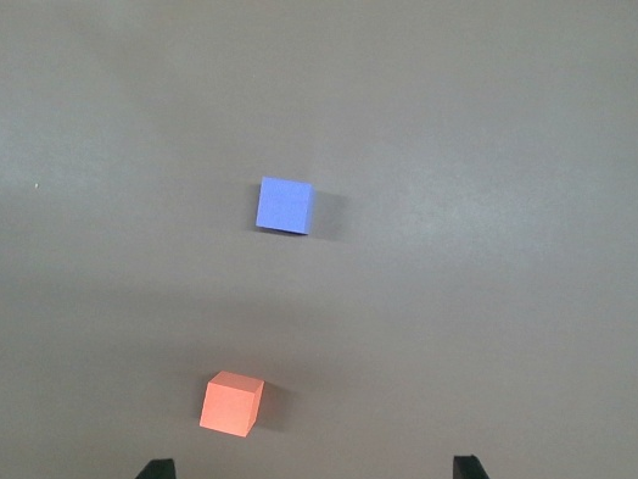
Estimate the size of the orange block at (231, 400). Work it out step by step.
Real size ≈ 7.8 cm
Opposite edges: (224, 432), (238, 374)
Size in the image = √((238 - 224)² + (432 - 374)²) = 60 px
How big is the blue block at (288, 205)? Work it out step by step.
Real size ≈ 6.5 cm
Opposite edges: (260, 201), (312, 210)
Size in the image = √((312 - 260)² + (210 - 201)²) = 53 px
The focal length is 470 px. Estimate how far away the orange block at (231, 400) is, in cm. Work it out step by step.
Depth = focal length × real size / size in the image = 470 × 7.8 / 60 = 61.1 cm
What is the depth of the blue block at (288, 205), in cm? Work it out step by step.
Depth = focal length × real size / size in the image = 470 × 6.5 / 53 = 57.6 cm
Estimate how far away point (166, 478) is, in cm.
14.6
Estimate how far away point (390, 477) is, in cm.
66.3
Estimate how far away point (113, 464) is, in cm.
67.9
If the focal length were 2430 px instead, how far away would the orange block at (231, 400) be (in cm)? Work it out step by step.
Depth = focal length × real size / size in the image = 2430 × 7.8 / 60 = 315.9 cm
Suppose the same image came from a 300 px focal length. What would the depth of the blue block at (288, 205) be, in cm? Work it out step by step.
Depth = focal length × real size / size in the image = 300 × 6.5 / 53 = 36.8 cm
